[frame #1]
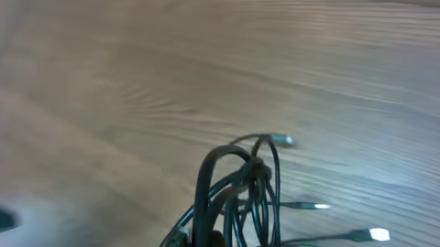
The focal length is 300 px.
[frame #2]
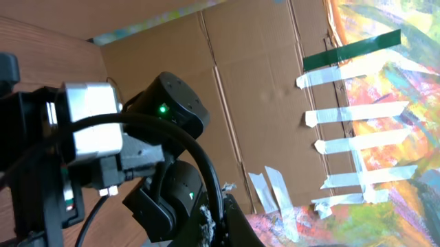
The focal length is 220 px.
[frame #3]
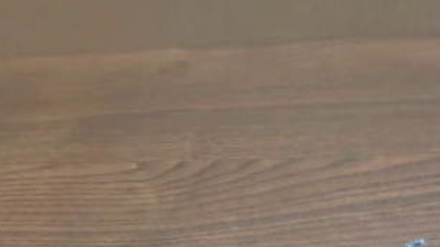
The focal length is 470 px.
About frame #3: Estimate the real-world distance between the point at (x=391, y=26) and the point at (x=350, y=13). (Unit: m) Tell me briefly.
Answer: Somewhere around 0.06 meters.
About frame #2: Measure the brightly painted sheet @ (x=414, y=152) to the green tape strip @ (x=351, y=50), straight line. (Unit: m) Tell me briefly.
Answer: 0.42 meters
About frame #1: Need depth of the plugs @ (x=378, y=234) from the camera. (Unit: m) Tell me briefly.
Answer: 0.38 meters.
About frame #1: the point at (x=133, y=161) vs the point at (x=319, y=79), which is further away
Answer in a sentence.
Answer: I think the point at (x=133, y=161).
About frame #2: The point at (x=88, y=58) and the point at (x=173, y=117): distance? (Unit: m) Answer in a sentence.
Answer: They're about 0.80 meters apart.
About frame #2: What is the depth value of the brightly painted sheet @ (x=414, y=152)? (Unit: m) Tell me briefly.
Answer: About 0.77 meters from the camera.
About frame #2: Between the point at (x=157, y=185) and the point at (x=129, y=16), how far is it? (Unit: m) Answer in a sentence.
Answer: I get 0.73 meters.
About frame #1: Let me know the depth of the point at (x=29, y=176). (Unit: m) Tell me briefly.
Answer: Around 0.63 meters.
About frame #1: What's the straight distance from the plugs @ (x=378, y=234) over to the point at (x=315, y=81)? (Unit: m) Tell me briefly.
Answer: About 0.23 meters, straight-line.
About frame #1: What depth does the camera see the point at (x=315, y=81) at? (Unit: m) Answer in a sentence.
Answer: Its depth is about 0.47 meters.
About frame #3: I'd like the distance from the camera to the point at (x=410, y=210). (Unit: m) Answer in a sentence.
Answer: I'd estimate 0.35 meters.
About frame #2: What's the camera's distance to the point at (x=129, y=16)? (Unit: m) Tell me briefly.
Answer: 0.75 meters from the camera.
